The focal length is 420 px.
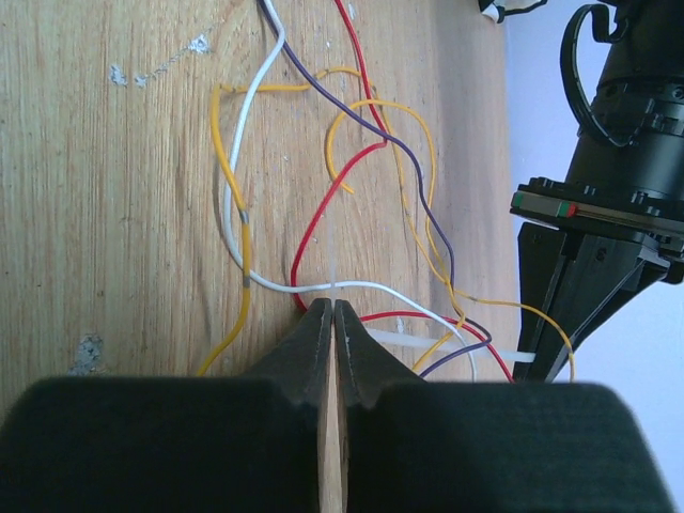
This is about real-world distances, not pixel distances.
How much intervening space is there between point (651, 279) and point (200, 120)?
0.248 m

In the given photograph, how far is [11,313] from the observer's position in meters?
0.075

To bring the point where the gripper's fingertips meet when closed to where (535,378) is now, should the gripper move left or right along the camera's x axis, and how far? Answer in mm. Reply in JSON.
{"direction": "right", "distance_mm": 99}

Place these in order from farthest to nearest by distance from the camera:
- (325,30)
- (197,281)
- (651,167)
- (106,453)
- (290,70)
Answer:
(651,167)
(325,30)
(290,70)
(197,281)
(106,453)

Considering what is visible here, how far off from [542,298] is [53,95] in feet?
0.667

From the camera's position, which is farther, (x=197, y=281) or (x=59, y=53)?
(x=197, y=281)

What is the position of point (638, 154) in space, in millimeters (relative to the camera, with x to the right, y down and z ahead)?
(141, -50, 199)

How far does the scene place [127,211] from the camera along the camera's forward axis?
0.314ft

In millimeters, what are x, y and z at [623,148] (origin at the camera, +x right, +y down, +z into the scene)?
(136, -54, 202)

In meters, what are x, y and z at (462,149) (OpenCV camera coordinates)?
(0.102, -0.096, 0.364)

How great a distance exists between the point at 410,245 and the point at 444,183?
3.51 inches

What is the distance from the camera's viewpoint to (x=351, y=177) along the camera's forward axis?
7.43 inches

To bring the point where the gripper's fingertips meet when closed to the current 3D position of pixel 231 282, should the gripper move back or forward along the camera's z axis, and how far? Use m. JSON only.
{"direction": "back", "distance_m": 0.026}

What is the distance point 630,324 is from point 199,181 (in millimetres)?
660

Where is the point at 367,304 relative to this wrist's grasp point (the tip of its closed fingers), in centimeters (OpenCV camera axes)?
(1.6, 0.3, 4.8)

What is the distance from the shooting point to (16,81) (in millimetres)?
78

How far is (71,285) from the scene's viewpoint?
0.278ft

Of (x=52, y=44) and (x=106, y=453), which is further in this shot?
(x=52, y=44)

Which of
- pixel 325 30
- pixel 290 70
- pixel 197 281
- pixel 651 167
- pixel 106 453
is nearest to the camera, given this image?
pixel 106 453

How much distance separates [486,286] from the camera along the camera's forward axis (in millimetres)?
417

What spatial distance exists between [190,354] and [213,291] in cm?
1.8

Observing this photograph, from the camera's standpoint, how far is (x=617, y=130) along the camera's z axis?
0.202m

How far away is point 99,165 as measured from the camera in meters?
0.091

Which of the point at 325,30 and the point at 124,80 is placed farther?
the point at 325,30

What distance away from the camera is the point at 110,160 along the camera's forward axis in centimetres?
9.3

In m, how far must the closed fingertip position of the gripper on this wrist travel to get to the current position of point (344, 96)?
0.098

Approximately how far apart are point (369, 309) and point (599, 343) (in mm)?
554
